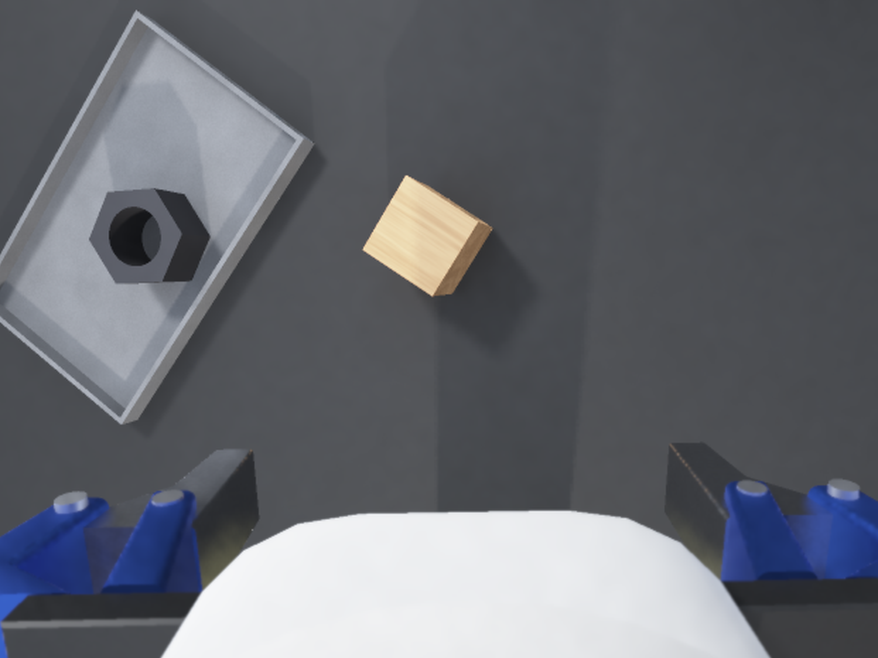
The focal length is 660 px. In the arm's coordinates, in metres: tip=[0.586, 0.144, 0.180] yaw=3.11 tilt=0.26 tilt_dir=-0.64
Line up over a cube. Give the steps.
Cube: at (427, 238)
Spot straight below the gripper: (537, 375)
Error right in the picture ≈ -0.037 m
Error up in the picture ≈ 0.056 m
Picture right, in the arm's axes = (cos(yaw), sin(yaw)) = (cos(3.11), sin(3.11)) = (-1.000, 0.032)
Picture up, in the arm's axes = (-sin(yaw), cos(yaw)) = (-0.032, -1.000)
Move = error right * picture right + error up * picture up = -0.037 * (-1.000, 0.032) + 0.056 * (-0.032, -1.000) = (0.035, -0.057) m
Target = tip + move = (0.586, 0.144) + (0.035, -0.057) = (0.621, 0.087) m
Distance to move = sqrt(0.035^2 + (-0.057)^2) = 0.067 m
Lined up before the move (within 0.02 m)? 0.067 >= 0.02, so no
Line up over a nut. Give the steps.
Nut: at (127, 232)
Spot straight below the gripper: (537, 375)
Error right in the picture ≈ -0.179 m
Error up in the picture ≈ 0.062 m
Picture right, in the arm's axes = (cos(yaw), sin(yaw)) = (cos(3.11), sin(3.11)) = (-1.000, 0.032)
Picture up, in the arm's axes = (-sin(yaw), cos(yaw)) = (-0.032, -1.000)
Move = error right * picture right + error up * picture up = -0.179 * (-1.000, 0.032) + 0.062 * (-0.032, -1.000) = (0.177, -0.068) m
Target = tip + move = (0.586, 0.144) + (0.177, -0.068) = (0.763, 0.076) m
Distance to move = sqrt(0.177^2 + (-0.068)^2) = 0.190 m
Lined up before the move (within 0.02 m)? 0.190 >= 0.02, so no
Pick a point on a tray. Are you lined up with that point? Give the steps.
Tray: at (126, 145)
Spot straight below the gripper: (537, 375)
Error right in the picture ≈ -0.184 m
Error up in the picture ≈ 0.102 m
Picture right, in the arm's axes = (cos(yaw), sin(yaw)) = (cos(3.11), sin(3.11)) = (-1.000, 0.032)
Picture up, in the arm's axes = (-sin(yaw), cos(yaw)) = (-0.032, -1.000)
Move = error right * picture right + error up * picture up = -0.184 * (-1.000, 0.032) + 0.102 * (-0.032, -1.000) = (0.181, -0.108) m
Target = tip + move = (0.586, 0.144) + (0.181, -0.108) = (0.767, 0.036) m
Distance to move = sqrt(0.181^2 + (-0.108)^2) = 0.211 m
Lined up (within 0.02 m)? 0.211 >= 0.02, so no
